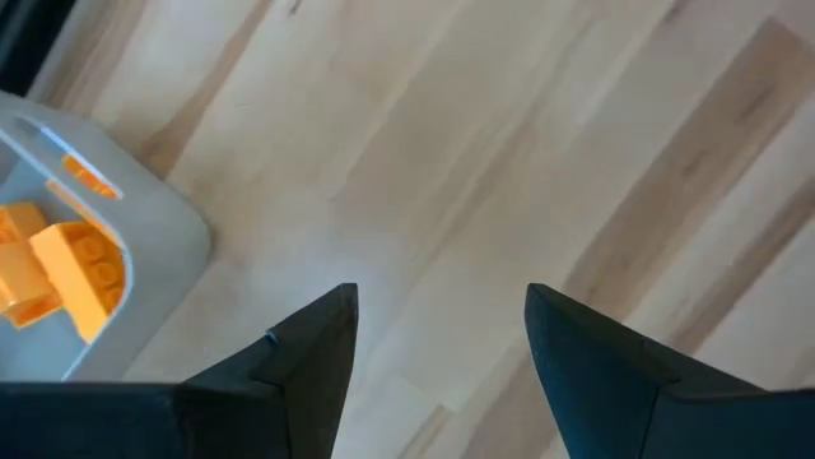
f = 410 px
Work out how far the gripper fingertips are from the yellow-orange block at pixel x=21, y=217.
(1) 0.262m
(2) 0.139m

(1)

